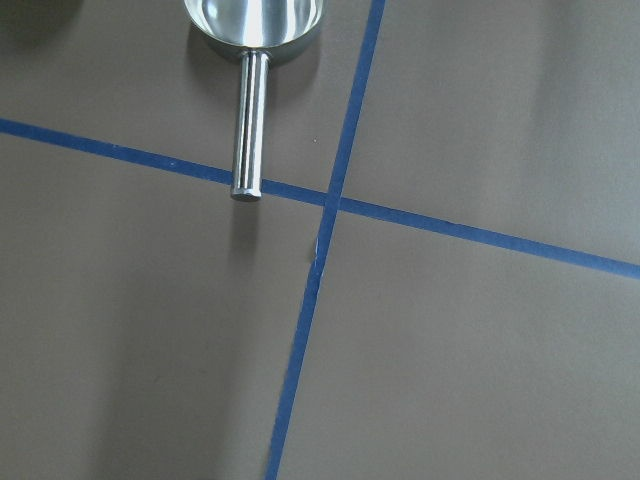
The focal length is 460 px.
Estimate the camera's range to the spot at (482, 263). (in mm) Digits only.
340

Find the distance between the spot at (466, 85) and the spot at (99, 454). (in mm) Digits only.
373

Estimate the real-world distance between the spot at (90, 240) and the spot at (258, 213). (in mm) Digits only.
120

